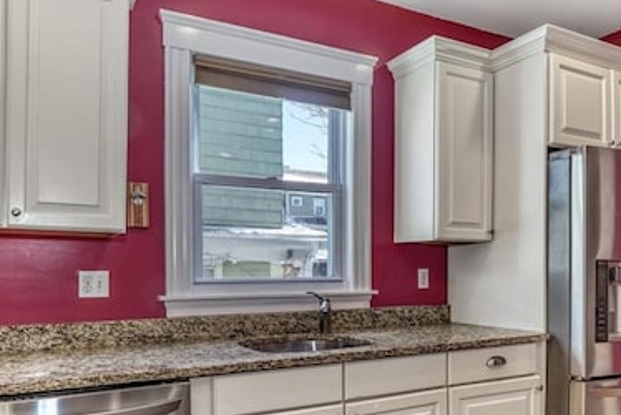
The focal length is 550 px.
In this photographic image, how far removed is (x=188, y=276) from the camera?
2454 mm

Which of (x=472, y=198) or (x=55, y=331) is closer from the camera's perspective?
(x=55, y=331)

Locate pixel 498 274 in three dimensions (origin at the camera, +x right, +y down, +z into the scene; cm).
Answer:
(98, 36, 292)

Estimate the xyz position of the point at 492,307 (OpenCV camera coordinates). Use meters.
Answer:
(0.96, 0.54, 2.94)

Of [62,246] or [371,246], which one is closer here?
[62,246]

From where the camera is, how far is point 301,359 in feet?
6.58

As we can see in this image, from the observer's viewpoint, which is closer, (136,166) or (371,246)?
(136,166)

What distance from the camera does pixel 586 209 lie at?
2.55 m

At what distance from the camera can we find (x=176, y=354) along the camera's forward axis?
2034 mm

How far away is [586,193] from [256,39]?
169 centimetres

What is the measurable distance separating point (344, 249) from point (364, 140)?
0.59 m

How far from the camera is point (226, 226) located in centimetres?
268

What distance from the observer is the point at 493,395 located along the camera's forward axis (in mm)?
2477

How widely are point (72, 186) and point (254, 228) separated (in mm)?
1009

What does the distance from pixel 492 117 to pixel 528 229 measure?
2.14 ft

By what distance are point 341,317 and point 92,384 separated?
1419 millimetres

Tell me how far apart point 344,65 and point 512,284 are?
142 cm

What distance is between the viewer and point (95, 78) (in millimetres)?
2002

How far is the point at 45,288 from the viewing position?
2.16 meters

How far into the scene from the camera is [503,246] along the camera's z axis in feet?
9.54

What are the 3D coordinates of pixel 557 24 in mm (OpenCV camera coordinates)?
(1486, -1101, 3464)
